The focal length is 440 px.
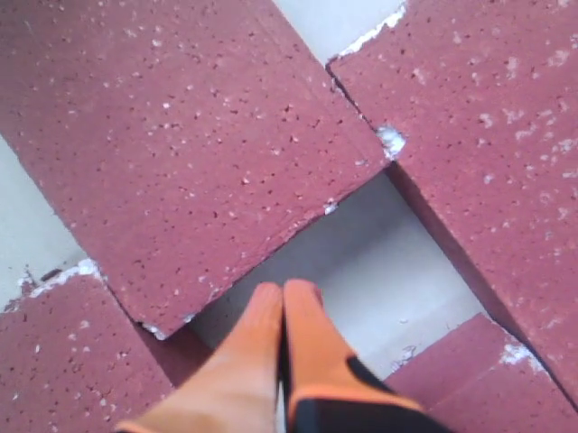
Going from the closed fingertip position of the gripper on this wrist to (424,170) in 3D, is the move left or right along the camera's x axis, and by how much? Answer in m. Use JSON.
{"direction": "right", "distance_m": 0.052}

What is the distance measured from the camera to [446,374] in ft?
0.58

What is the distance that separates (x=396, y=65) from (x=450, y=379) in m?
0.12

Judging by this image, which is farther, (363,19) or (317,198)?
(363,19)

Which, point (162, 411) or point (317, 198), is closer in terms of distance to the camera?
point (162, 411)

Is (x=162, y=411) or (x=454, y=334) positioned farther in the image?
(x=454, y=334)

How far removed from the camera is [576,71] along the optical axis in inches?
6.36

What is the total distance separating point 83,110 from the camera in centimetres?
18.0

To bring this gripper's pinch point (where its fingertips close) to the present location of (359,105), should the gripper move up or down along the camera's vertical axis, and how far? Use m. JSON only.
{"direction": "up", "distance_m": 0.067}

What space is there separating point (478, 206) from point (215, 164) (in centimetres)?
10.0

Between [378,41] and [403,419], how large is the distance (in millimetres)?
142

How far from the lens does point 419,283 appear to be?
0.21m

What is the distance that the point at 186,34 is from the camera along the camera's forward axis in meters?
0.18

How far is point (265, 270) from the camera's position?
0.22 m

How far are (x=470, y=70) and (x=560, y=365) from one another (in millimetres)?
112

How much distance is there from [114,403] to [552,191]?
186mm

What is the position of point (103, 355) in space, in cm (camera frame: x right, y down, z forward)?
(-7.4, 6.4, 18.0)

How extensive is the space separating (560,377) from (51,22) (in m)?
0.24

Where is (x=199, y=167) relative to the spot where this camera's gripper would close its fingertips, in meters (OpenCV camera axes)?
(-0.035, -0.044, 0.055)

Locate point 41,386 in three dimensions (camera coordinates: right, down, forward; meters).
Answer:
(-0.100, 0.077, 0.183)

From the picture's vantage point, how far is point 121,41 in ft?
0.58

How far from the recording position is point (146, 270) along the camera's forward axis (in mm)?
178

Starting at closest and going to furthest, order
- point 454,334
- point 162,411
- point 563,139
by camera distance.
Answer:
point 162,411 → point 563,139 → point 454,334

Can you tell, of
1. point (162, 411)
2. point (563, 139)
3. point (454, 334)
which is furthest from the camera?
point (454, 334)

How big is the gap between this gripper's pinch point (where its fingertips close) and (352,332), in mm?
107

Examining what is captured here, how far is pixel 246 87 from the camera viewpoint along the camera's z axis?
17.3cm

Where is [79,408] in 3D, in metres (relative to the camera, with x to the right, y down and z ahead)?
(-0.084, 0.085, 0.181)
